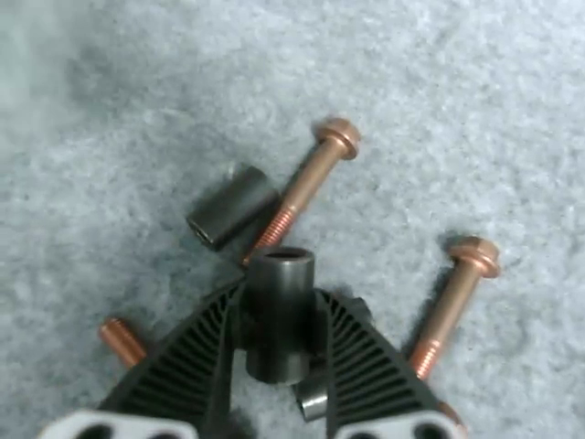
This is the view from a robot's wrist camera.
Give the depth of the sleeve at (281, 269) relative to the camera. Answer in cm.
11.0 cm
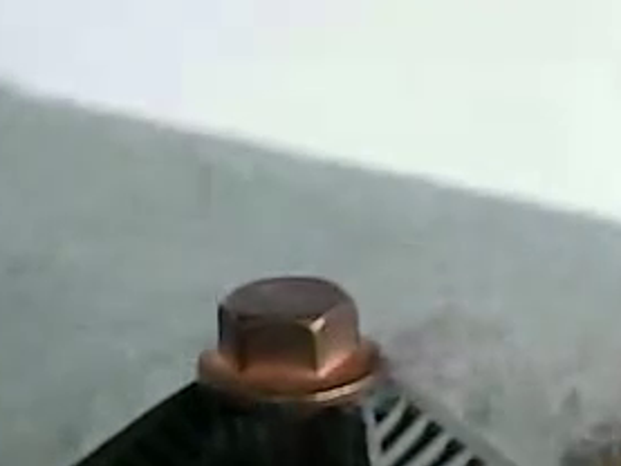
Give the depth of pixel (496, 99) relative to the camera. Answer in cm.
49.2 cm
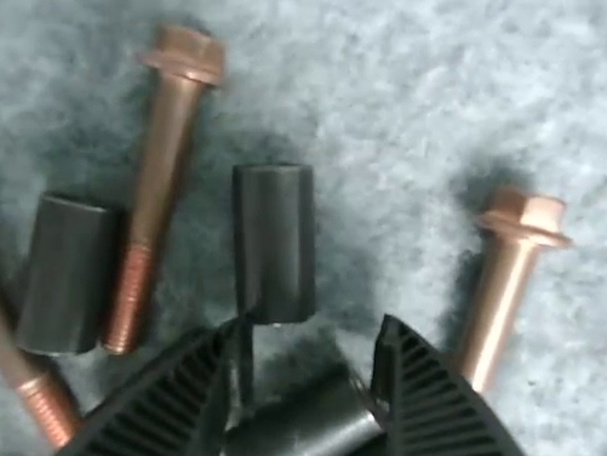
Give the depth of pixel (211, 431) relative to the camera. Answer in cm.
9.9 cm
